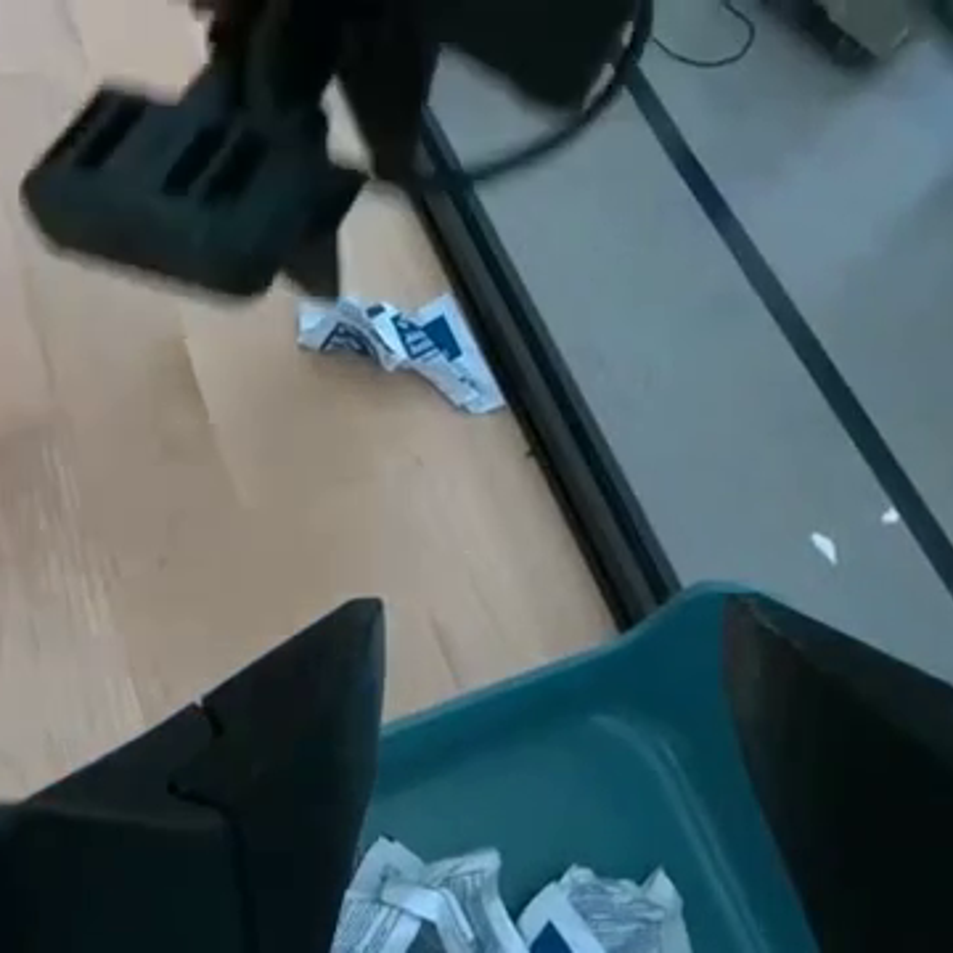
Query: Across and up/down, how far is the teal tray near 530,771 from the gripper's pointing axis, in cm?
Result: right 1.1 cm and down 12.1 cm
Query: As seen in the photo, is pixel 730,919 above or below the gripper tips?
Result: below
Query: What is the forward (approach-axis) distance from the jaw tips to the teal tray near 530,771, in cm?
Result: 12.2 cm
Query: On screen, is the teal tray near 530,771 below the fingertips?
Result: yes
